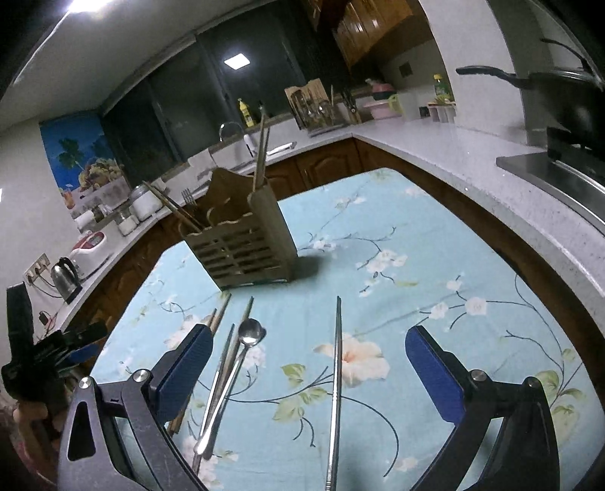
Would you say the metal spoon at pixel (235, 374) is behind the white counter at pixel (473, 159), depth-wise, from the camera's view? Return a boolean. False
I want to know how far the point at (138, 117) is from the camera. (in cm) Approximately 155.8 centimetres
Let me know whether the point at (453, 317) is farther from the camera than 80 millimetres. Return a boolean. True
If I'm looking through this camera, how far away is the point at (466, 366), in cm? Approximately 15.1 centimetres
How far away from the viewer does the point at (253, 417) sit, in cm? Approximately 18.5 centimetres
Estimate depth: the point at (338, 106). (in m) Approximately 1.391 metres
